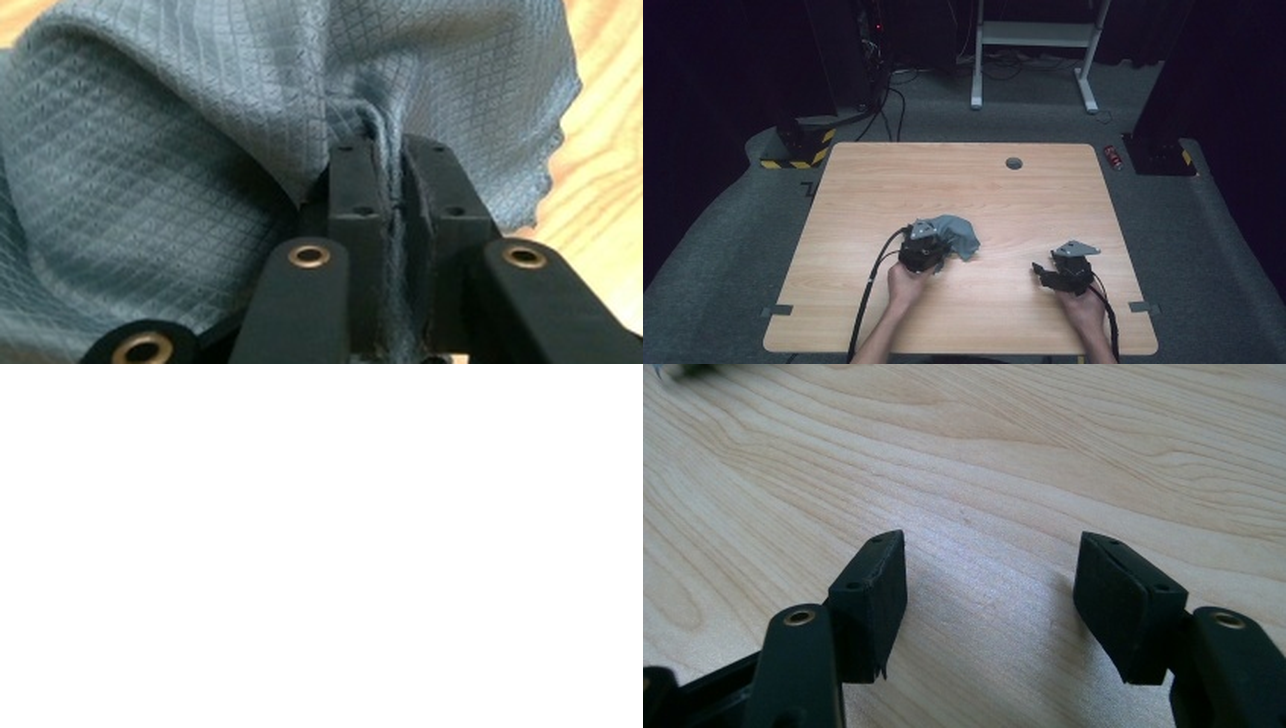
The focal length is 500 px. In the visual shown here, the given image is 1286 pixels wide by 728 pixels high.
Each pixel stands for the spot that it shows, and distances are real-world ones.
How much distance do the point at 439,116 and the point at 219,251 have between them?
5.7 cm

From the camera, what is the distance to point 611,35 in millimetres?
193

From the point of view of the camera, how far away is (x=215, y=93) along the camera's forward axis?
0.083 meters

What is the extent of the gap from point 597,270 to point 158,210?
0.389 feet

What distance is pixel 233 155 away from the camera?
93 mm

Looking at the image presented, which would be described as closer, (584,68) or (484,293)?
(484,293)

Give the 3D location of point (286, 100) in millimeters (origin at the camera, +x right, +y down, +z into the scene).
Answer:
(-6, -14, 86)

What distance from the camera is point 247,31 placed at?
9.1 centimetres

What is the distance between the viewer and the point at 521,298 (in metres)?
0.061

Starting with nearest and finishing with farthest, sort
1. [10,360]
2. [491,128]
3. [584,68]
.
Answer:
1. [10,360]
2. [491,128]
3. [584,68]

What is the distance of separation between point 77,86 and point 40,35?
0.034 ft

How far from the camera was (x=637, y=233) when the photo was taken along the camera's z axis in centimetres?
14.7

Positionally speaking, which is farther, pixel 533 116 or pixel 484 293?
pixel 533 116

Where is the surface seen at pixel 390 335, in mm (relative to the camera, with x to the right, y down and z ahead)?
(12, 26, 86)

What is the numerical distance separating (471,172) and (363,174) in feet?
0.137

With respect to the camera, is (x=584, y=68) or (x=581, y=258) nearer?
(x=581, y=258)

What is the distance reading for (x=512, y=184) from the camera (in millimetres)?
122

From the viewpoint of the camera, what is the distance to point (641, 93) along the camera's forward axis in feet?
0.584

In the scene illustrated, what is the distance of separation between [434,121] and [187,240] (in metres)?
0.060

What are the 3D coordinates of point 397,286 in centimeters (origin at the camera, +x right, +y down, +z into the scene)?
(1.3, 1.8, 8.9)

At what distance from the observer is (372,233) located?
75mm

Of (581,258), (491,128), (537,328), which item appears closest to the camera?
(537,328)
